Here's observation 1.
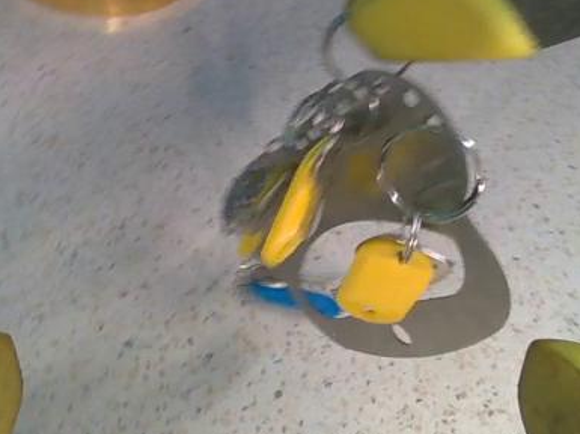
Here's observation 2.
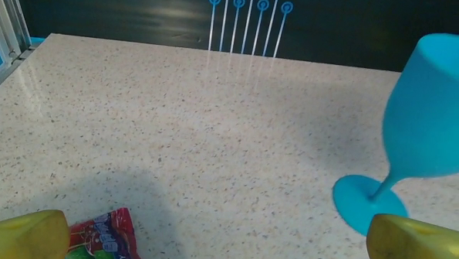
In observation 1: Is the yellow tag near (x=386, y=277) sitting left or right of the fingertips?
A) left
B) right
B)
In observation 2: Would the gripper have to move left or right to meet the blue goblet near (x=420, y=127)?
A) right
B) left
A)
